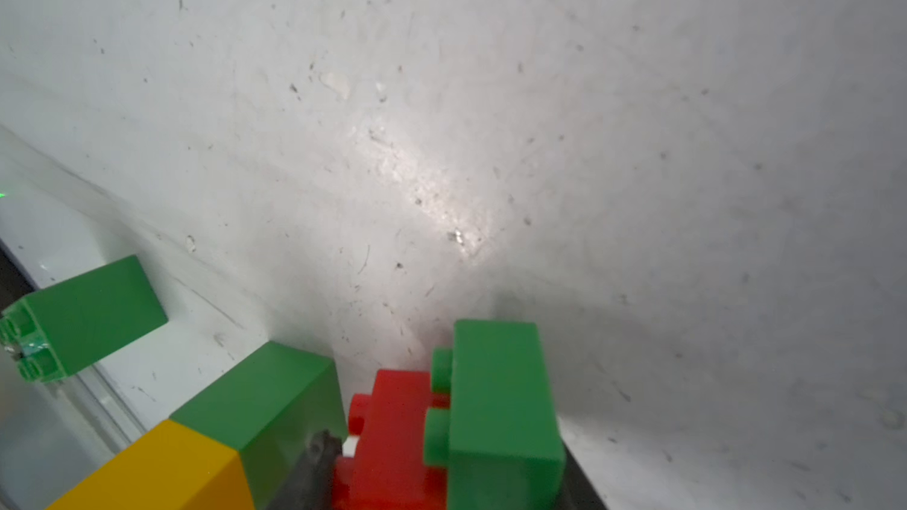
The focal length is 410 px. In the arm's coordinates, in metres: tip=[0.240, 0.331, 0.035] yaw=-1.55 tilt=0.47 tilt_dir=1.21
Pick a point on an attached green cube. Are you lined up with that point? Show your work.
Attached green cube: pixel (262, 410)
Going straight down, the gripper lands at: (436, 455)
Gap right in the image ~ -0.054 m
Gap up in the image ~ -0.007 m, after correcting for the viewing angle (in raw pixels, the point is above the landing spot)
Image right, in the arm's axes = (cos(yaw), sin(yaw)) = (cos(-1.55), sin(-1.55)) = (0.021, -1.000)
Image up, in the arm's axes = (-sin(yaw), cos(yaw)) = (1.000, 0.021)
Move = gap right * image right + gap up * image up = -0.054 * (0.021, -1.000) + (-0.007) * (1.000, 0.021) = (-0.008, 0.054) m
New position = tip + move = (0.240, 0.331) + (-0.008, 0.054) = (0.232, 0.385) m
Distance to move = sqrt((-0.008)**2 + 0.054**2) = 0.055 m
Lined up (within 0.02 m)? 0.055 >= 0.02, so no
